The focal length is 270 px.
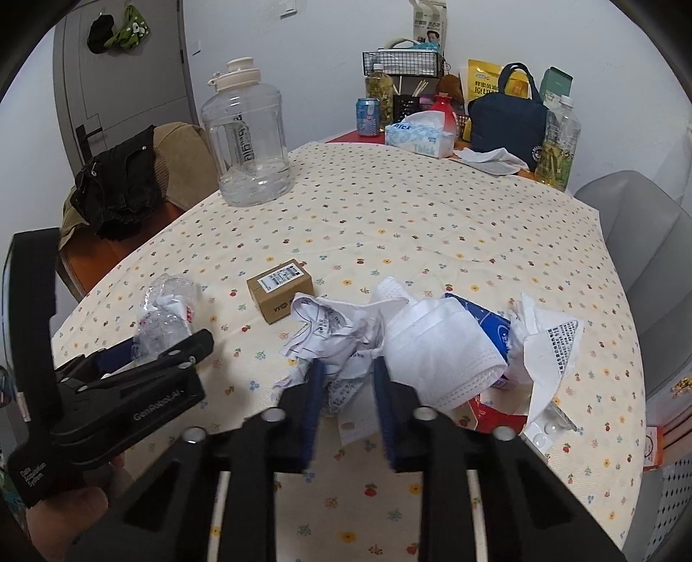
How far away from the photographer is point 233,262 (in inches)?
10.49

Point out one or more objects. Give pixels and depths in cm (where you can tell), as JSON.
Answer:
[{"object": "big clear water jug", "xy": [251, 142]}, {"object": "grey chair", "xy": [635, 234]}, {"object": "blue packet", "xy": [492, 324], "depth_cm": 16.5}, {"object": "small cardboard box", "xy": [280, 289], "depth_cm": 19.5}, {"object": "tissue box", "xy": [419, 135], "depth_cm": 46.3}, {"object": "blister pack", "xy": [544, 432], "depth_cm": 12.7}]

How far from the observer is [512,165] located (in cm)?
49.0

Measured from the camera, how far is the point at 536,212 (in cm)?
32.9

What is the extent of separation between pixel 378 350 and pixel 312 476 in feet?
0.276

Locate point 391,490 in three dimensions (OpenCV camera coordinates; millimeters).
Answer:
(26, 109, 120)

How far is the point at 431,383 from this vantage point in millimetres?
127

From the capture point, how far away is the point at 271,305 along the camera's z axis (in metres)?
0.194

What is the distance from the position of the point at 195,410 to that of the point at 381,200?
32.3 cm

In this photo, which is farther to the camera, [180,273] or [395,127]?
[395,127]

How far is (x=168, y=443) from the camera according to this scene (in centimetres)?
13.4

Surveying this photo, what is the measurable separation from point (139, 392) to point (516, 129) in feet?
2.462

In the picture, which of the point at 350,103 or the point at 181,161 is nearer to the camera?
the point at 181,161

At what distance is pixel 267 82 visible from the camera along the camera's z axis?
911 mm

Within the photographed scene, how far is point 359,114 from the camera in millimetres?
593

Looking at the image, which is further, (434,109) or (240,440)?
(434,109)

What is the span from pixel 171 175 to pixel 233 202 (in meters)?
0.292

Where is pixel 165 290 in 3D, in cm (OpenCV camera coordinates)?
(-14.1, -0.5, 17.4)
